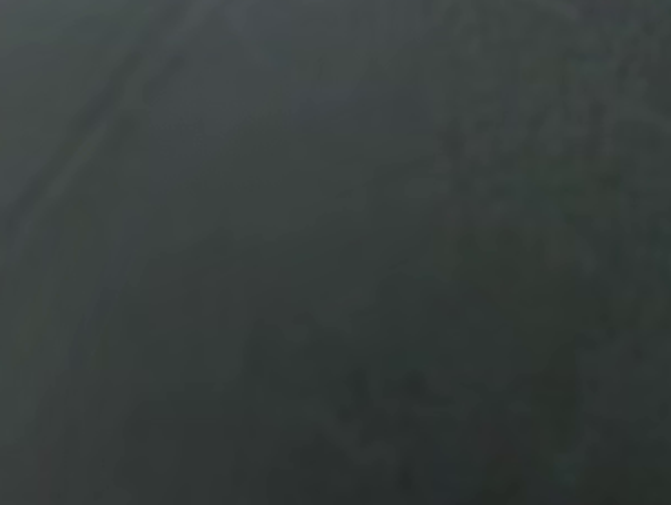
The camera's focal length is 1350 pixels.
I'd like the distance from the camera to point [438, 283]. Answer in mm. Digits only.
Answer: 268
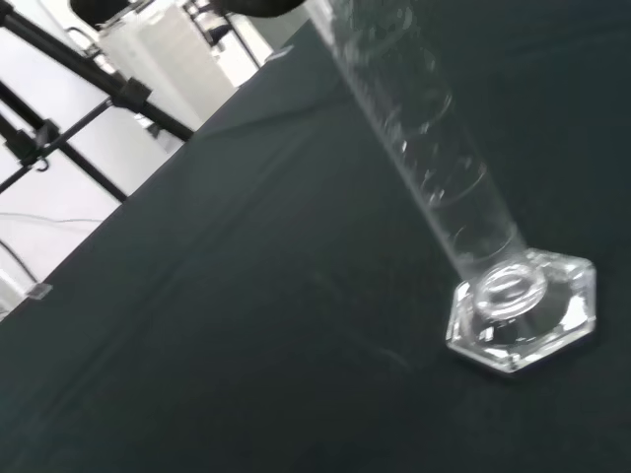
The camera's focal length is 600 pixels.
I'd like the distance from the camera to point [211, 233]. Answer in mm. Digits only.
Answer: 491
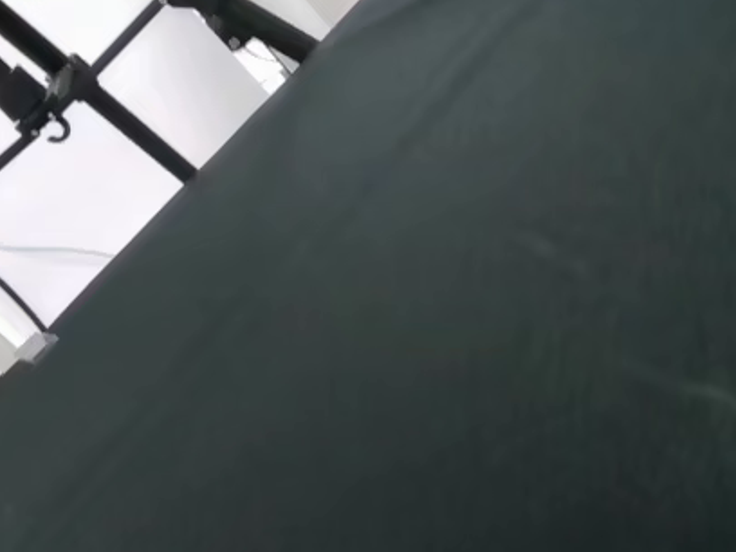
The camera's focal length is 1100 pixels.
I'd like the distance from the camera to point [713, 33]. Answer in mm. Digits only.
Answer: 312
